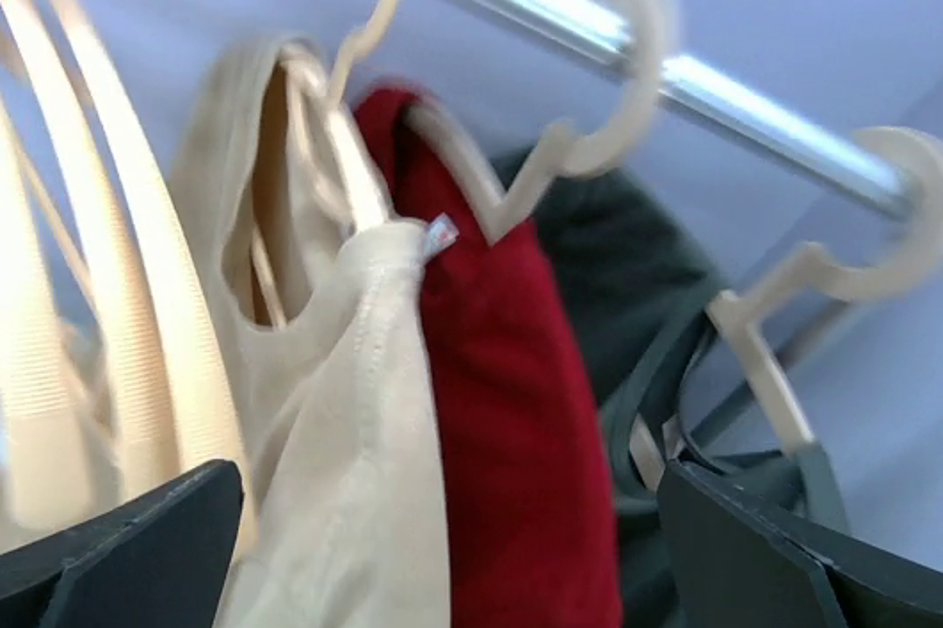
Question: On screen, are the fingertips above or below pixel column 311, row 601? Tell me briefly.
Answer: The fingertips appear above pixel column 311, row 601 in the image.

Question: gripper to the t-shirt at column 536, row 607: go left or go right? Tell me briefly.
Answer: Right, as far as I can tell.

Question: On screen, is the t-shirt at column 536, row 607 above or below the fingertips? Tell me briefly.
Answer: In the frame, the t-shirt at column 536, row 607 is below the fingertips.

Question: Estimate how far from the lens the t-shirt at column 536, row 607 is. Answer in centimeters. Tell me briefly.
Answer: Approximately 27.7 centimeters.

